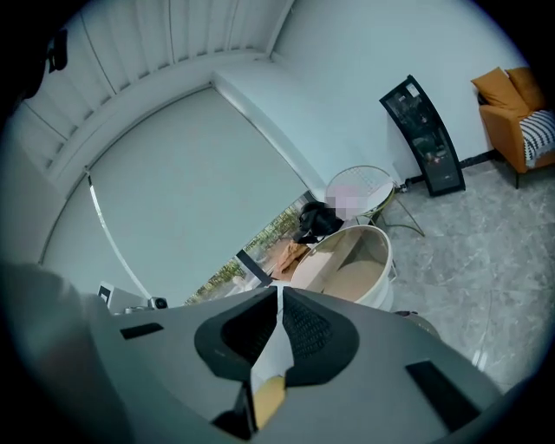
Question: For my depth test, please say which of the surface at (330, 225) and the spot at (381, 261) is the farther object.
Answer: Looks like the surface at (330, 225).

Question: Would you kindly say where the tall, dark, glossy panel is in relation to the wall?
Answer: It is standing on the floor next to the pale wall.

Question: distance from camera to the surface at (235, 155)?
Answer: Its depth is about 112.3 cm.

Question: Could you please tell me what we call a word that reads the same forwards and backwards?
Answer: A palindrome

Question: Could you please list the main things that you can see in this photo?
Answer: I can see round tables, a seat with cushions, a tall dark panel, a large pale blind or screen, a grey tiled floor and part of a gripper.

Question: depth from camera for the surface at (188, 193)
Answer: Maybe 95.3 cm.

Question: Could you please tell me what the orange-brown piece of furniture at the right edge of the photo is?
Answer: An armchair or sofa

Question: What distance separates the spot at (381, 261) from the surface at (330, 225)?
Answer: Best guess: 47.9 cm.

